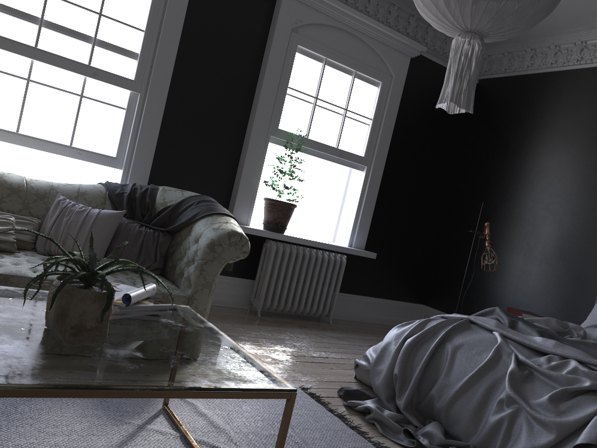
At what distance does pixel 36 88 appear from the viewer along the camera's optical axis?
14.8 ft

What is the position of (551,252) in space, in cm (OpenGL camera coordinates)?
(285, -32, -599)

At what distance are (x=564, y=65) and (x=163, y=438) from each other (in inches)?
239

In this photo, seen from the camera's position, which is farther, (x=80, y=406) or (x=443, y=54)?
(x=443, y=54)

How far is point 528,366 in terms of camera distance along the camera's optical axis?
3.16 meters

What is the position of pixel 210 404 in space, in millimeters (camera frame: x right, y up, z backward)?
(-497, -1018, -2973)

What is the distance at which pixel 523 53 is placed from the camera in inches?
265

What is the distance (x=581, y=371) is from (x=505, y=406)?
0.47 metres

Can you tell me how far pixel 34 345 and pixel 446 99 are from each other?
2113 mm

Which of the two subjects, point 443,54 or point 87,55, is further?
point 443,54

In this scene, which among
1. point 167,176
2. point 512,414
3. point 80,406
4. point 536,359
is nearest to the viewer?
point 80,406

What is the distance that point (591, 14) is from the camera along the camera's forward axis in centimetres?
563

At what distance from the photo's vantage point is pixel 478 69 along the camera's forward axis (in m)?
2.66

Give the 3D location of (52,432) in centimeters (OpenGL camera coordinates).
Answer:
(-106, -90, -227)

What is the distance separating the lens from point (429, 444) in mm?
3053

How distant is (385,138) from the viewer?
6441mm

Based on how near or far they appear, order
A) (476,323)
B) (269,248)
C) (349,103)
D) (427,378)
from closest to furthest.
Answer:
1. (427,378)
2. (476,323)
3. (269,248)
4. (349,103)

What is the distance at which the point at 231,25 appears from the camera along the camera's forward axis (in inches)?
211

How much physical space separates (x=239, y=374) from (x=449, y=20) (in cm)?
196

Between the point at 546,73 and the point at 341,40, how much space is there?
259cm

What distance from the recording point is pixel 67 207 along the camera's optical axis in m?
3.96

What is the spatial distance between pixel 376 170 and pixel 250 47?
2082mm

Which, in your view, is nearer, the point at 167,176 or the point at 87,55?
the point at 87,55
